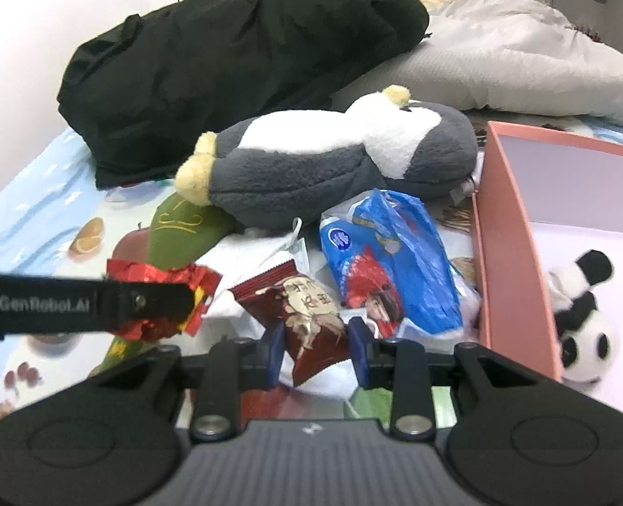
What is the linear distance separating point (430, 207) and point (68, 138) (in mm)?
902

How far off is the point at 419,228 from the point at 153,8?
218.7 cm

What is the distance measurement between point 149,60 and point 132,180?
0.196 m

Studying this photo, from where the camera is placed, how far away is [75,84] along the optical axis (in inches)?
17.37

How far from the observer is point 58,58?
1.011 m

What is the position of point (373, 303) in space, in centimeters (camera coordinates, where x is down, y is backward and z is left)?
(4.2, -28.1, -5.1)

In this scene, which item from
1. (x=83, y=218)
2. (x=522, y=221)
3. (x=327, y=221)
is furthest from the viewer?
(x=83, y=218)

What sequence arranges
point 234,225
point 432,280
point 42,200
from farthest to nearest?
point 42,200
point 234,225
point 432,280

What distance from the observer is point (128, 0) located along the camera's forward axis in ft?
4.293

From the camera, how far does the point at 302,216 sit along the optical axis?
1.033ft

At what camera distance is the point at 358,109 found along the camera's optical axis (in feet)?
1.128

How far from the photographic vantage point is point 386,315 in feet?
0.894

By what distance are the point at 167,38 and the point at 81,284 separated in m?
0.509

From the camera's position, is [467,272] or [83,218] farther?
[83,218]

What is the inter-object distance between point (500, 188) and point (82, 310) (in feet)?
0.937

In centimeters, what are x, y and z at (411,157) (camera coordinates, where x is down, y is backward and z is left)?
(-9.0, -30.9, -9.4)

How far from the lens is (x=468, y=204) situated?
37.9 centimetres

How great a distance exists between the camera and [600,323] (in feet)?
0.598

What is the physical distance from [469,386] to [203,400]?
60 mm

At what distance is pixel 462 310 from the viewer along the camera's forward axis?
0.246 m

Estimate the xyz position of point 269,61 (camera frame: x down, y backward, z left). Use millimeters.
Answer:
(-264, -424, 59)

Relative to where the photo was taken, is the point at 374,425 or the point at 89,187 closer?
the point at 374,425

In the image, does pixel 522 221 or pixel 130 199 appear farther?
pixel 130 199
